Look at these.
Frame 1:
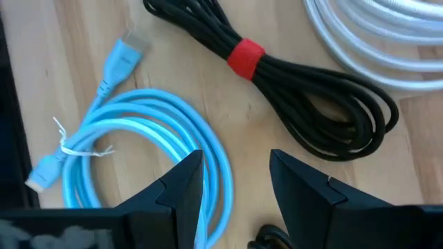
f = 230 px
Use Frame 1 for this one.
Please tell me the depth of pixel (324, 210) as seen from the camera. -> Approximately 0.062 m.
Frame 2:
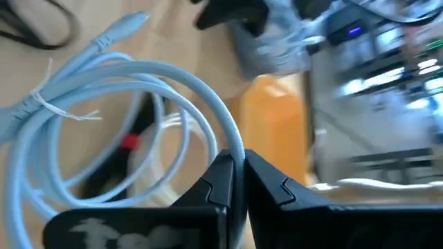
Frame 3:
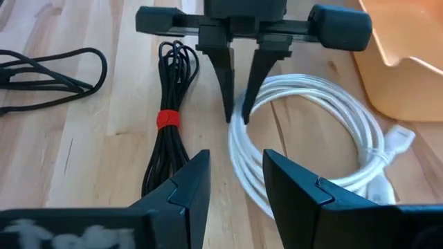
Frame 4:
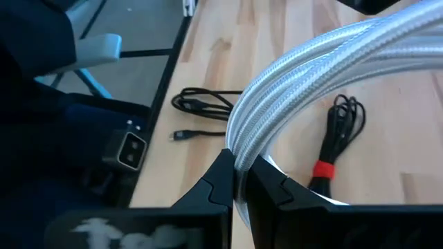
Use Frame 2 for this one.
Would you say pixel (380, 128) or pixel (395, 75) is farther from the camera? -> Pixel (380, 128).
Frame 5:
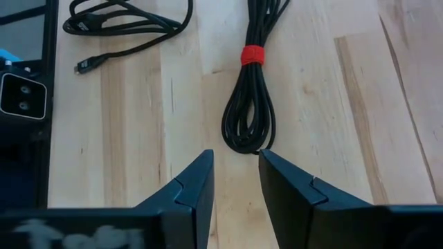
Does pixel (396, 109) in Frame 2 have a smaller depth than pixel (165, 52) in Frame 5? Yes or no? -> No.
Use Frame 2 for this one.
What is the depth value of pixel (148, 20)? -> Approximately 0.348 m.
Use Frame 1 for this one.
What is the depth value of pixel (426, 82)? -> Approximately 0.122 m.
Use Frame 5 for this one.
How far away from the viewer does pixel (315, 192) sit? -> Approximately 0.065 m.
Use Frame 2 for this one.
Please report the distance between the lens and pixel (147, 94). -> Approximately 0.315 m.
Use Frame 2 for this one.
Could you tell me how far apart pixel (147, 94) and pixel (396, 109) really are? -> Approximately 4.964 m.
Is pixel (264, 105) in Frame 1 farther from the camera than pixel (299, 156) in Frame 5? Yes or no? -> No.
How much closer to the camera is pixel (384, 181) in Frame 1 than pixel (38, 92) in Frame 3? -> 0.125 m.
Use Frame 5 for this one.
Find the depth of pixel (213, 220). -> Approximately 0.203 m.
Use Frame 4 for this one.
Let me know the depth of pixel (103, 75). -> Approximately 1.828 m.
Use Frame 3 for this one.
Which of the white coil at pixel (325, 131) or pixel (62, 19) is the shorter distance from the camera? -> The white coil at pixel (325, 131).
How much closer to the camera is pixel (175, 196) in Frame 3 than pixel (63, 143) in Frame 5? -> 0.187 m.
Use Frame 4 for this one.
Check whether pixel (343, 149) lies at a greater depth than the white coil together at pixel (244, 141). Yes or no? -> Yes.
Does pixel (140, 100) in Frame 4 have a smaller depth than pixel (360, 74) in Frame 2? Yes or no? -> Yes.
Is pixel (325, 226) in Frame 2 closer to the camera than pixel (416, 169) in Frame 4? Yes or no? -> Yes.
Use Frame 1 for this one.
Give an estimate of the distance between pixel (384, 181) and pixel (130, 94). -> Approximately 0.178 m.
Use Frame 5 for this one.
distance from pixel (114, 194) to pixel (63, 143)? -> Approximately 0.086 m.
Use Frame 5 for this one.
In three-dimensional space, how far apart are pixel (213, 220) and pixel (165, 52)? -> Approximately 0.180 m.
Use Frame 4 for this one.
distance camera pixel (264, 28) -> Approximately 0.394 m.
